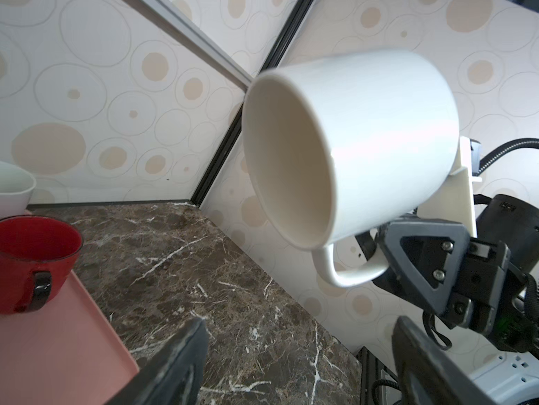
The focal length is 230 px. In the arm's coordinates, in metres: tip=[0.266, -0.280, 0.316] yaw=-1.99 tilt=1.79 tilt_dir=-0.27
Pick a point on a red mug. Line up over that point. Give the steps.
Red mug: pixel (29, 248)
Spot straight below the gripper: below the image
Gap right in the image ≈ -0.273 m
Gap up in the image ≈ 0.227 m
Image right, in the arm's axes = (cos(yaw), sin(yaw)) = (cos(-1.99), sin(-1.99)) = (-0.407, -0.913)
Image up, in the arm's axes = (-sin(yaw), cos(yaw)) = (0.913, -0.407)
Move = gap right * image right + gap up * image up = -0.273 * (-0.407, -0.913) + 0.227 * (0.913, -0.407) = (0.318, 0.157) m
Target = tip + move = (0.266, -0.280) + (0.318, 0.157) = (0.584, -0.123) m
Distance to move = sqrt(0.318^2 + 0.157^2) = 0.355 m
Lined up to begin with (within 0.02 m)? 0.355 >= 0.02, so no
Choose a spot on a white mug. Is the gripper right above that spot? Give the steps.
White mug: pixel (351, 124)
Spot straight below the gripper: below the image
Gap right in the image ≈ -0.024 m
Gap up in the image ≈ 0.009 m
Image right, in the arm's axes = (cos(yaw), sin(yaw)) = (cos(-1.99), sin(-1.99)) = (-0.407, -0.913)
Image up, in the arm's axes = (-sin(yaw), cos(yaw)) = (0.913, -0.407)
Move = gap right * image right + gap up * image up = -0.024 * (-0.407, -0.913) + 0.009 * (0.913, -0.407) = (0.018, 0.018) m
Target = tip + move = (0.266, -0.280) + (0.018, 0.018) = (0.284, -0.262) m
Distance to move = sqrt(0.018^2 + 0.018^2) = 0.025 m
Lined up (within 0.02 m)? 0.025 >= 0.02, so no
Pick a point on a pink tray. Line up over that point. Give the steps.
Pink tray: pixel (48, 356)
Spot straight below the gripper: below the image
Gap right in the image ≈ -0.157 m
Gap up in the image ≈ 0.161 m
Image right, in the arm's axes = (cos(yaw), sin(yaw)) = (cos(-1.99), sin(-1.99)) = (-0.407, -0.913)
Image up, in the arm's axes = (-sin(yaw), cos(yaw)) = (0.913, -0.407)
Move = gap right * image right + gap up * image up = -0.157 * (-0.407, -0.913) + 0.161 * (0.913, -0.407) = (0.211, 0.078) m
Target = tip + move = (0.266, -0.280) + (0.211, 0.078) = (0.477, -0.202) m
Distance to move = sqrt(0.211^2 + 0.078^2) = 0.225 m
Lined up to begin with (within 0.02 m)? 0.225 >= 0.02, so no
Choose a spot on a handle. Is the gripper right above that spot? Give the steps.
Handle: pixel (41, 276)
Spot straight below the gripper: below the image
Gap right in the image ≈ -0.208 m
Gap up in the image ≈ 0.172 m
Image right, in the arm's axes = (cos(yaw), sin(yaw)) = (cos(-1.99), sin(-1.99)) = (-0.407, -0.913)
Image up, in the arm's axes = (-sin(yaw), cos(yaw)) = (0.913, -0.407)
Move = gap right * image right + gap up * image up = -0.208 * (-0.407, -0.913) + 0.172 * (0.913, -0.407) = (0.242, 0.120) m
Target = tip + move = (0.266, -0.280) + (0.242, 0.120) = (0.508, -0.160) m
Distance to move = sqrt(0.242^2 + 0.120^2) = 0.270 m
Lined up (within 0.02 m)? 0.270 >= 0.02, so no
